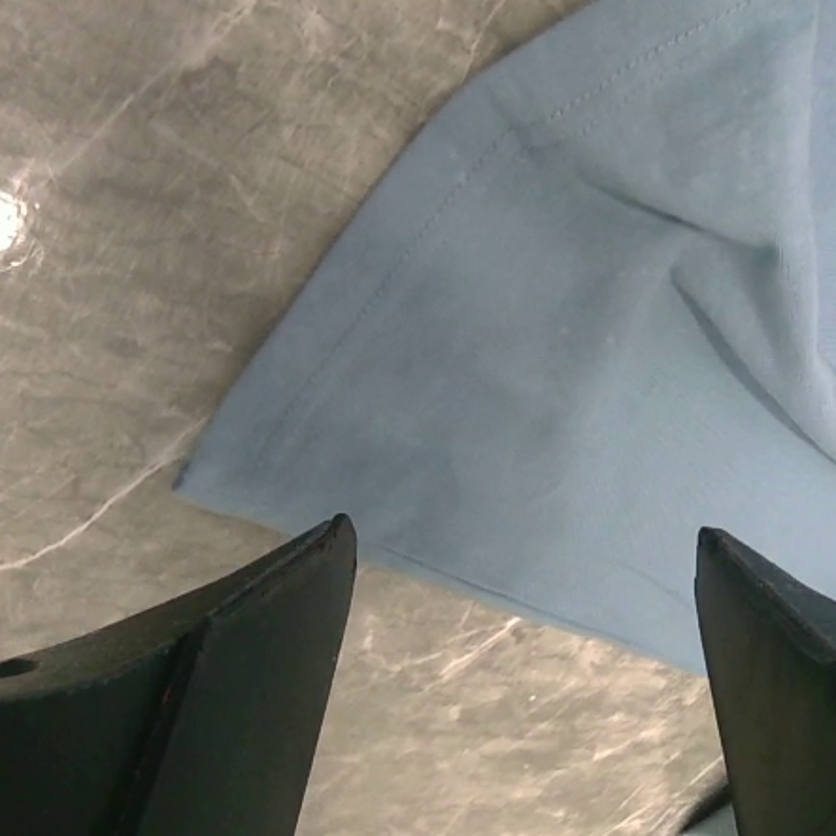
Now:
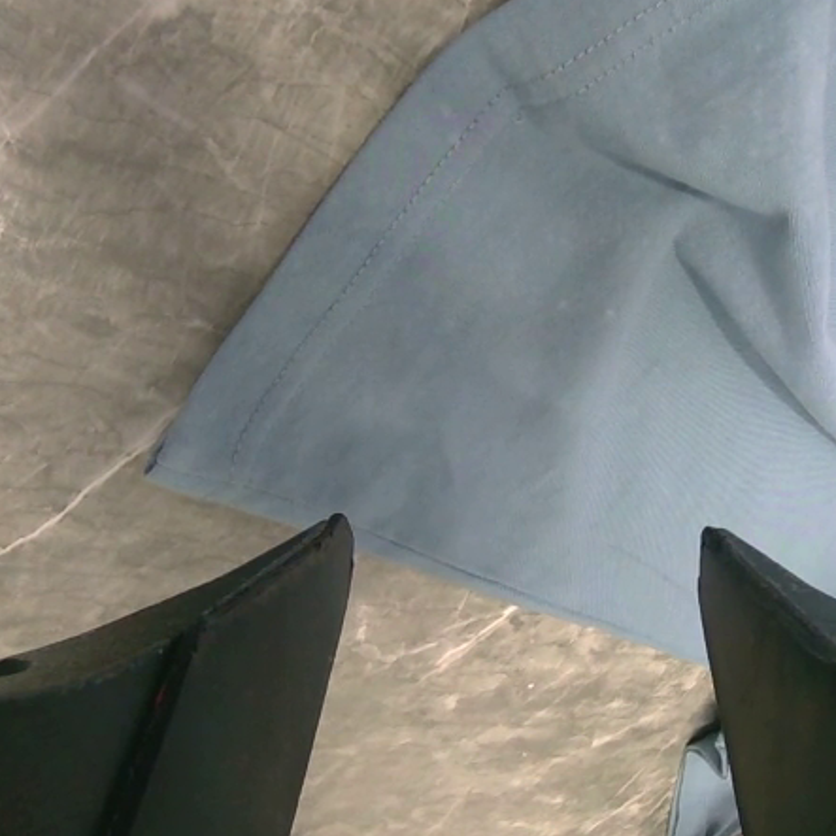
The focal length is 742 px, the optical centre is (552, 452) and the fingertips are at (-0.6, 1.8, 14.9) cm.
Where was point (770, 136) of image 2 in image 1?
[757, 173]
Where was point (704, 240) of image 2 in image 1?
[698, 269]
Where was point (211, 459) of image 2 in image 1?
[233, 476]
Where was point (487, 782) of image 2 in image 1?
[490, 793]
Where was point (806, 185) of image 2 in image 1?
[793, 218]
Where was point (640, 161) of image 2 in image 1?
[635, 197]
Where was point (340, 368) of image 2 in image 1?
[355, 391]
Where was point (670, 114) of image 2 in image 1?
[663, 153]
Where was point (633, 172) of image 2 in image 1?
[629, 207]
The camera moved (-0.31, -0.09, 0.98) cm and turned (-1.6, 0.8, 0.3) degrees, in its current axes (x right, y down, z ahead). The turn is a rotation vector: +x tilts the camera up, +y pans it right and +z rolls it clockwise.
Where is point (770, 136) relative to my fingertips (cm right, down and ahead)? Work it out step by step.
In image 1: (757, 173)
Lens distortion: small
Without the rotation = (757, 173) rotated by (1.6, -0.8, -0.3) degrees = (747, 149)
Shift in x = 747 - 770 = -23 px
Pixels from centre = 747 - 552 = 195 px
Depth = (focal length × move right - pixels from centre × move ahead) / shift = (742 × (-0.31) - 195 × 0.98) / (-23) = (-230.02 - 191.1) / (-23) = -421.12 / (-23) = 18.3 cm
Right of the camera ≈ 5.5 cm
Down from the camera ≈ -7.9 cm
Offset = (right, down, depth) - fingertips = (5.5, -7.9, 18.3) - (-0.6, 1.8, 14.9) = (6.1, -9.7, 3.4) cm
Between the fingers? no
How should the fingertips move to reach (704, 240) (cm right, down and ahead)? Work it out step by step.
In image 1: (698, 269)
Lens distortion: small
Without the rotation = (698, 269) rotated by (1.6, -0.8, -0.3) degrees = (687, 247)
Shift in x = 687 - 704 = -17 px
Pixels from centre = 687 - 552 = 135 px
Depth = (focal length × move right - pixels from centre × move ahead) / shift = (742 × (-0.31) - 135 × 0.98) / (-17) = (-230.02 - 132.3) / (-17) = -362.32 / (-17) = 21.3 cm
Right of the camera = (x - centre x) × depth / focal length = (704 - 552) × 21.3 / 742 = 4.4 cm
Down from the camera = (y - centre y) × depth / focal length = (240 - 452) × 21.3 / 742 = -6.1 cm
Offset = (right, down, depth) - fingertips = (4.4, -6.1, 21.3) - (-0.6, 1.8, 14.9) = (5.0, -7.9, 6.4) cm
Between the fingers? no
